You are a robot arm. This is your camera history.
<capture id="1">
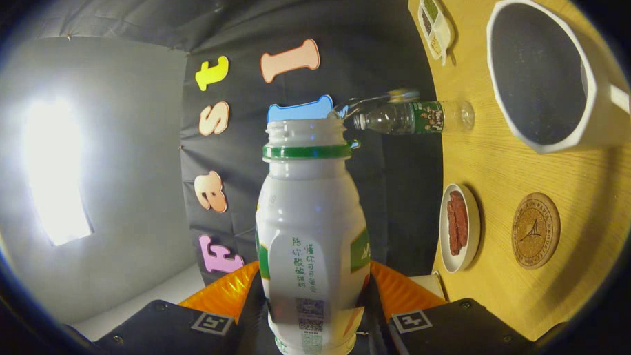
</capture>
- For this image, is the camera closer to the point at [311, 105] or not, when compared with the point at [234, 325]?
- No
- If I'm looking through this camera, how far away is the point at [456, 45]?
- The camera is 28.2 centimeters from the point at [456, 45].
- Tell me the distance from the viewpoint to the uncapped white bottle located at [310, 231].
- Around 8.2 centimeters.
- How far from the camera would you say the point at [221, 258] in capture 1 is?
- About 112.5 centimeters.
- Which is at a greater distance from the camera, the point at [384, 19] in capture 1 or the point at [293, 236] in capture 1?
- The point at [384, 19] in capture 1 is more distant.
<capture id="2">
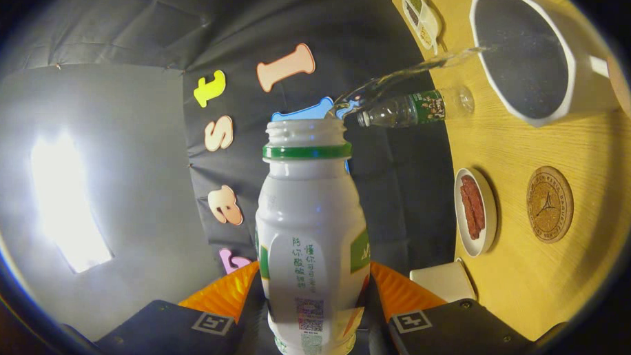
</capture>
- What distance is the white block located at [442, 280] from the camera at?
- Roughly 37.6 centimeters from the viewpoint.
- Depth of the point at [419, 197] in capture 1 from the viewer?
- Its depth is about 68.4 centimeters.
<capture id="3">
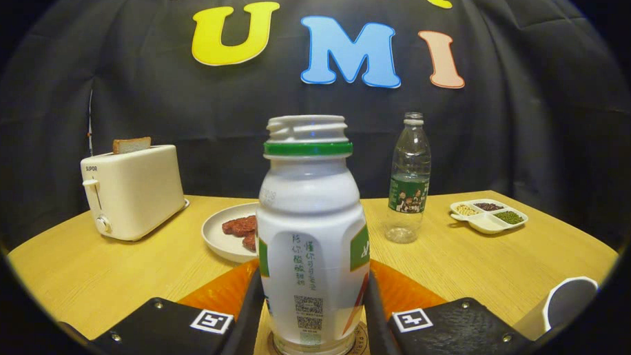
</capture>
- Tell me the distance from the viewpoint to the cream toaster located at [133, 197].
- Estimated at 24.5 centimeters.
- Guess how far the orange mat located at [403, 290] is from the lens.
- Close to 9.1 centimeters.
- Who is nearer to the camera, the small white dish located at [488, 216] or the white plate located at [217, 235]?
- It looks like the white plate is nearer.
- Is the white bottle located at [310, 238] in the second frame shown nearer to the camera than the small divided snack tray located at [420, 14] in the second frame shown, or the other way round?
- The nearer one is the white bottle.
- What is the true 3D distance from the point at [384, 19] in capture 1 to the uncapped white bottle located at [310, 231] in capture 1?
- I get 91.9 centimeters.
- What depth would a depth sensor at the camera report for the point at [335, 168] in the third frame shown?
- Its depth is about 8.9 centimeters.
